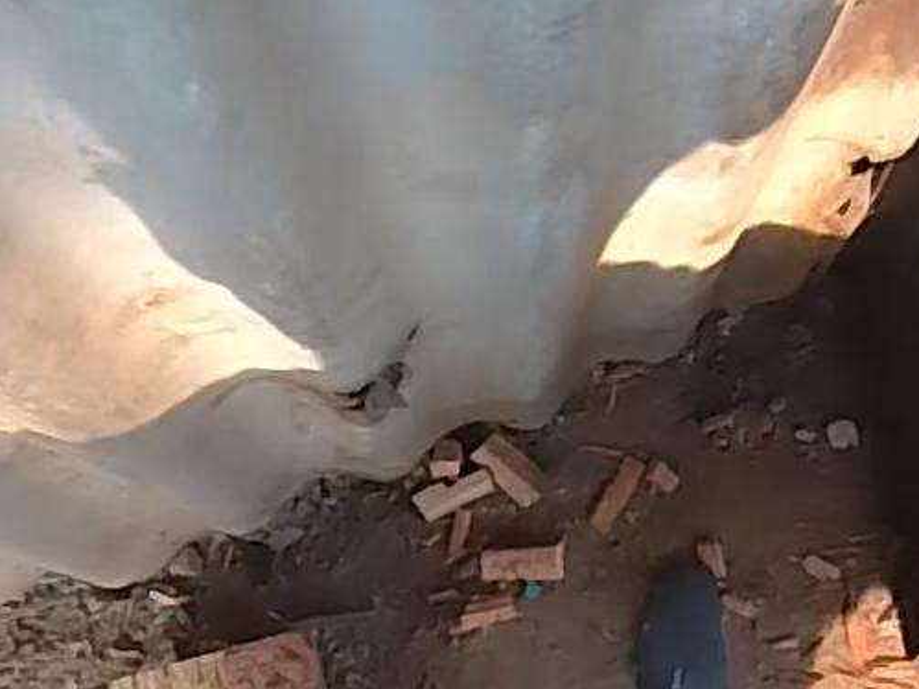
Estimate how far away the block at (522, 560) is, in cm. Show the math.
Edges: (479, 570), (564, 561)
Real span ≈ 4.4 cm
Apparent span = √((564 − 479)² + (570 − 561)²) = 85 px
Focal length ≈ 1140 px
Depth = focal length × real span / apparent span = 1140 × 4.4 / 85 = 59.0 cm
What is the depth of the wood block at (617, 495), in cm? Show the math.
Edges: (637, 457), (597, 532)
Real span ≈ 4.4 cm
Apparent span = √((637 − 597)² + (532 − 457)²) = 85 px
Depth = focal length × real span / apparent span = 1140 × 4.4 / 85 = 59.0 cm
